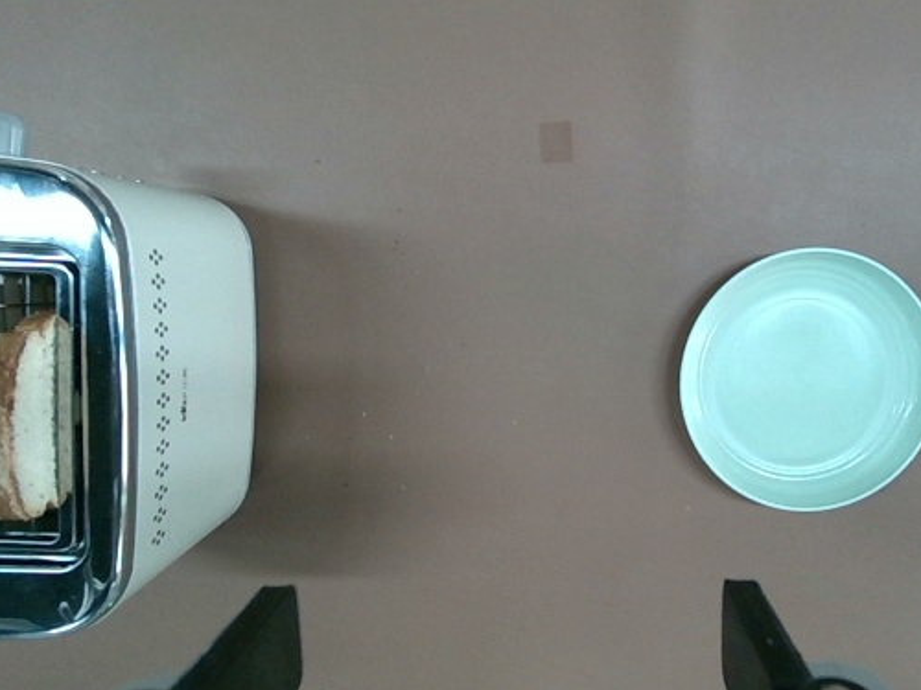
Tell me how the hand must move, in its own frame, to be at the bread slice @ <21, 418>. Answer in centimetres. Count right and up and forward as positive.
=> -23.6, 0.8, 16.0
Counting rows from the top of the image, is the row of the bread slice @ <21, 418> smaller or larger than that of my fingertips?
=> smaller
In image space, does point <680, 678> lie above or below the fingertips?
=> below
